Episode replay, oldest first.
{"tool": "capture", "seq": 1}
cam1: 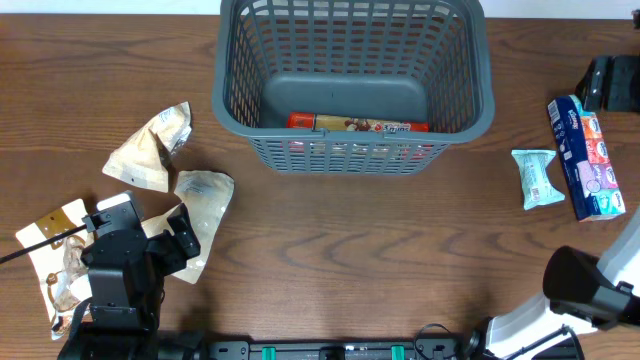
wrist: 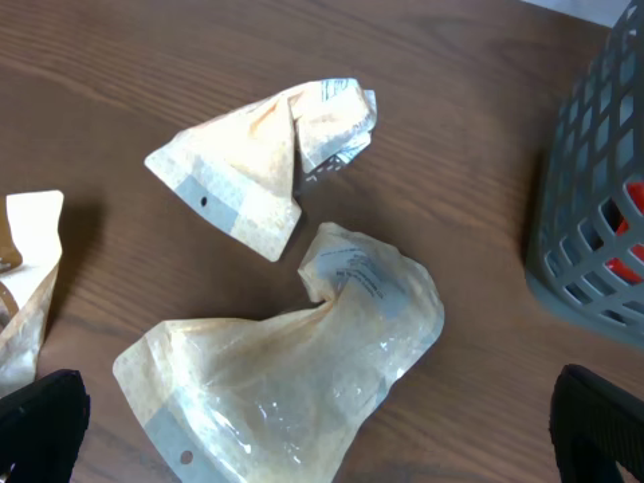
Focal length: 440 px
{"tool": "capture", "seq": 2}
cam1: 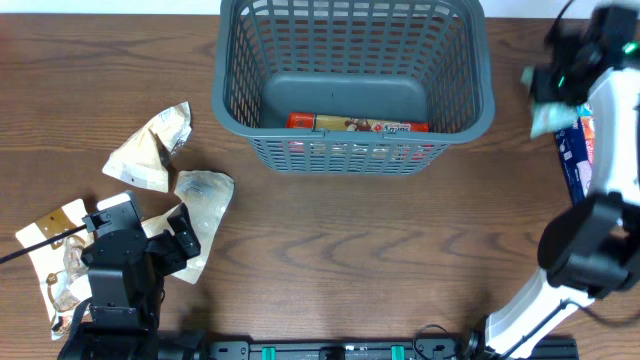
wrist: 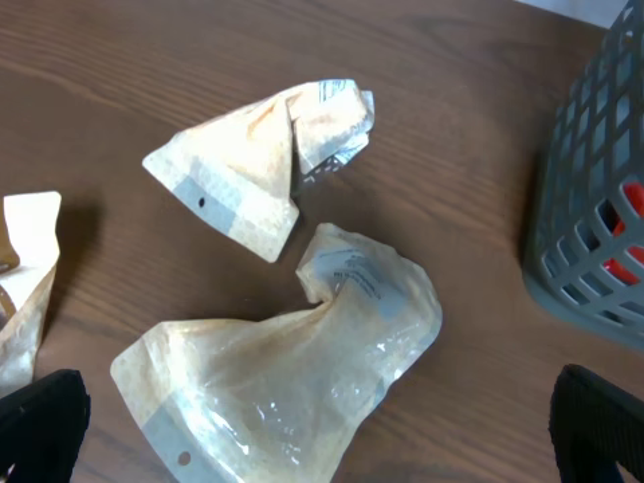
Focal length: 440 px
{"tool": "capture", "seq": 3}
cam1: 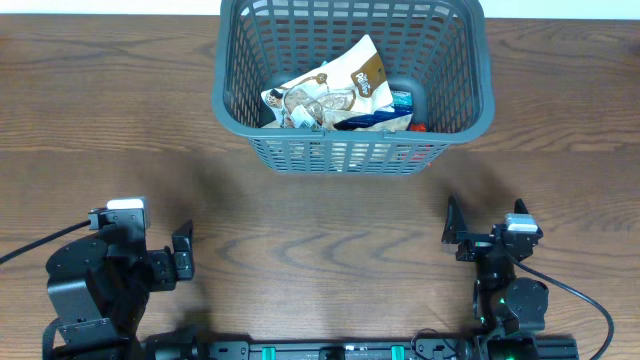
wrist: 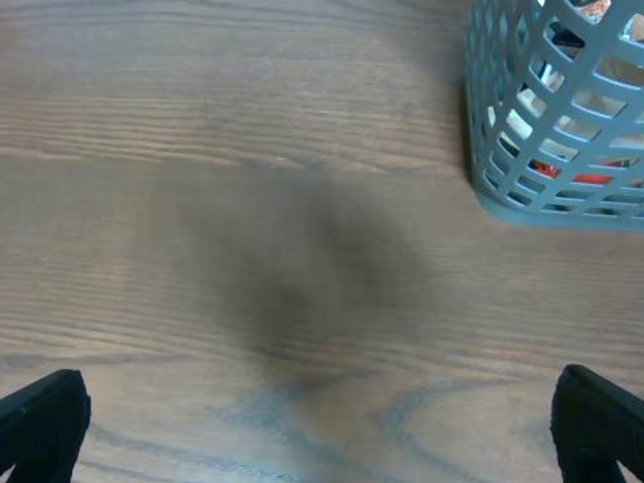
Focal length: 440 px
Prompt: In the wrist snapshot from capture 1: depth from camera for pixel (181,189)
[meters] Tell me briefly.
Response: 0.353 metres from the camera.

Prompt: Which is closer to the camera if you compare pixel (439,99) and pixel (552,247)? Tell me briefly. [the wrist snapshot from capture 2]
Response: Pixel (552,247), I think.

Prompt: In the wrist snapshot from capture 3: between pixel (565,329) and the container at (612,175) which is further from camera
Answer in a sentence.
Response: It's pixel (565,329).

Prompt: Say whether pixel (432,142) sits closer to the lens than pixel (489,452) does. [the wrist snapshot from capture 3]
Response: No

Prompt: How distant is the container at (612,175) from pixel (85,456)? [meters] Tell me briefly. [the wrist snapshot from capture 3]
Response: approx 0.405 metres

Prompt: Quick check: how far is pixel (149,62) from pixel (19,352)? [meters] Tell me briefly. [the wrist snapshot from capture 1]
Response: approx 0.292 metres

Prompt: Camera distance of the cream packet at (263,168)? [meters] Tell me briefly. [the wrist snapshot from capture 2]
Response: Roughly 0.329 metres.

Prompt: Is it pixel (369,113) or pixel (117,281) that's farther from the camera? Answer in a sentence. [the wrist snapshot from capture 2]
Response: Pixel (369,113) is further away.

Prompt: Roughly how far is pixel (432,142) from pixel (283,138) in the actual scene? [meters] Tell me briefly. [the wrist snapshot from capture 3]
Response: Looks like 0.143 metres.

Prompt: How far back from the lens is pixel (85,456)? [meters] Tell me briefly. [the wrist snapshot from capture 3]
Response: About 0.300 metres from the camera.

